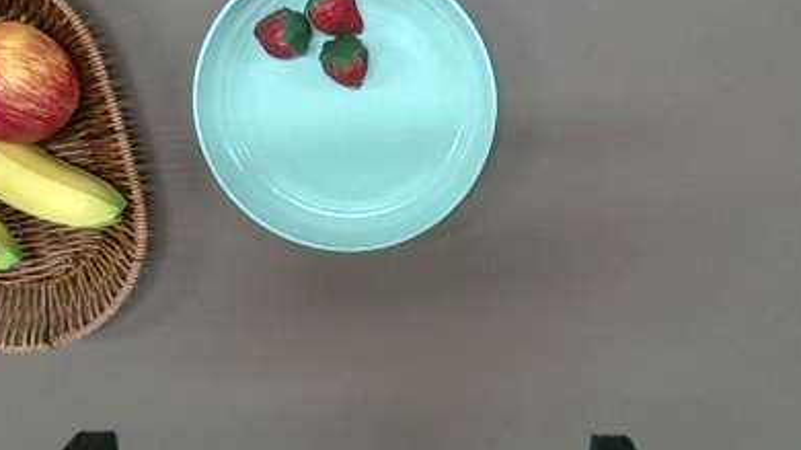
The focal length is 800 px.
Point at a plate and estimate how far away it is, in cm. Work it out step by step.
Pixel: (362, 163)
Edge pixels: (194, 101), (498, 101)
Span in pixels = 498 - 194 = 304 px
Real span ≈ 19.7 cm
Distance from the camera = focal length × real span / span in pixels = 800 × 19.7 / 304 = 51.8 cm
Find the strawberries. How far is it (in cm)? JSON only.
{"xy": [335, 9], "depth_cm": 49.8}
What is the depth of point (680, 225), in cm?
55.4
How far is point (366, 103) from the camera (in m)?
0.54
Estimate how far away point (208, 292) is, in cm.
57.7
